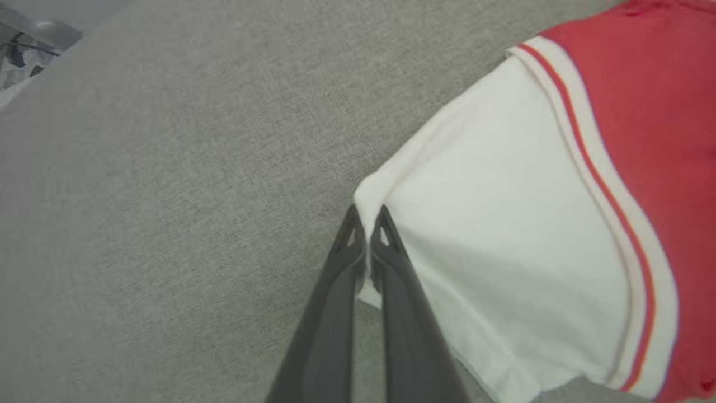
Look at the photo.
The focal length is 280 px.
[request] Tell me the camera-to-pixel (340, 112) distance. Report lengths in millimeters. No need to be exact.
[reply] 142 millimetres
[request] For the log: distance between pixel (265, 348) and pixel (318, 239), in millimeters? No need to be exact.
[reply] 62 millimetres
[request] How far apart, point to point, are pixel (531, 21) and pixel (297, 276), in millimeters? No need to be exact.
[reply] 175 millimetres
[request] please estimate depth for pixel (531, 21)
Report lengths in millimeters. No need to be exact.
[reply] 134 millimetres
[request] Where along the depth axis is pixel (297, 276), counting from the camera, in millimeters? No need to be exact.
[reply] 137 millimetres
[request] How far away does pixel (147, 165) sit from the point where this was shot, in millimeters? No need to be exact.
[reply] 156 millimetres
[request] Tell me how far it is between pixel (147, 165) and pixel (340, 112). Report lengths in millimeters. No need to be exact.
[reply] 118 millimetres
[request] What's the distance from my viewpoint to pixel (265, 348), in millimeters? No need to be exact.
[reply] 137 millimetres
